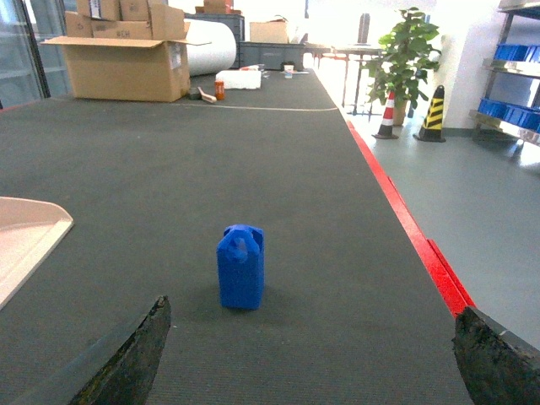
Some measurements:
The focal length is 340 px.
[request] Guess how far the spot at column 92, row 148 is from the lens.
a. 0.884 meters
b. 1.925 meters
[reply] a. 0.884 meters
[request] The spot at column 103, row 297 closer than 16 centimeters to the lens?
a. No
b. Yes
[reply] a. No
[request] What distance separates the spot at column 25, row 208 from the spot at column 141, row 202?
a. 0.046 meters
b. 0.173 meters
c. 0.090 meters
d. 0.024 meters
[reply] b. 0.173 meters
